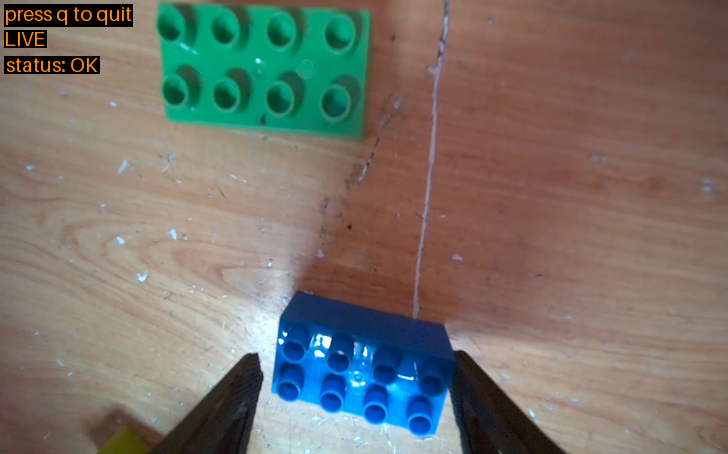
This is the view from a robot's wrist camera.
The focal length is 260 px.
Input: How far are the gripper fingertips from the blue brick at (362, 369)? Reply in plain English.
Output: The gap is 4 mm.
